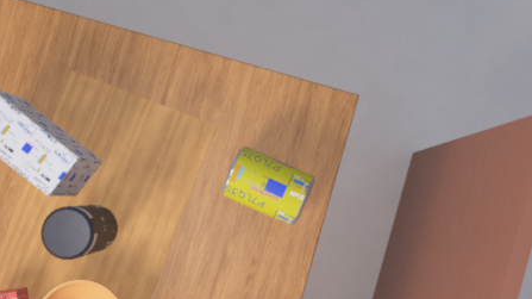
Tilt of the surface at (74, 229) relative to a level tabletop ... 0 degrees
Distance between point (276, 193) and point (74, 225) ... 26 cm
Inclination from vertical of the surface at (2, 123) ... 90 degrees
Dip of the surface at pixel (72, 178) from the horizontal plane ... 90 degrees
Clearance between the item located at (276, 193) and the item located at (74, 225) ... 16 cm
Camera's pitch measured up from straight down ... 4 degrees
